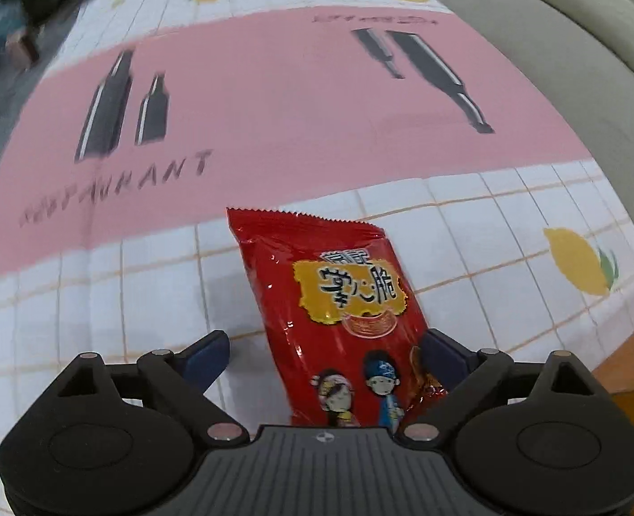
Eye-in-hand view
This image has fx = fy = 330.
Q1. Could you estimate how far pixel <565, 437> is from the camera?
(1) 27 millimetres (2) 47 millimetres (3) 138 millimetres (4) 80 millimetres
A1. 2

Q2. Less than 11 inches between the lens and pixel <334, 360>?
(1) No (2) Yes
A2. 2

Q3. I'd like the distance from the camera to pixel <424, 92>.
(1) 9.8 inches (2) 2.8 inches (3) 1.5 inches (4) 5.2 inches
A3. 1

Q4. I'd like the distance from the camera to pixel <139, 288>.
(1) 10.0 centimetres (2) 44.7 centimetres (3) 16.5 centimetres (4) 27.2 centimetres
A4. 3

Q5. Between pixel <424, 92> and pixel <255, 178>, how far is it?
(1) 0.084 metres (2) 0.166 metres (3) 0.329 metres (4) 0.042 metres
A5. 2

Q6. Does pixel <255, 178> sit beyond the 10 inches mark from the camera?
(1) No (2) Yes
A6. 1

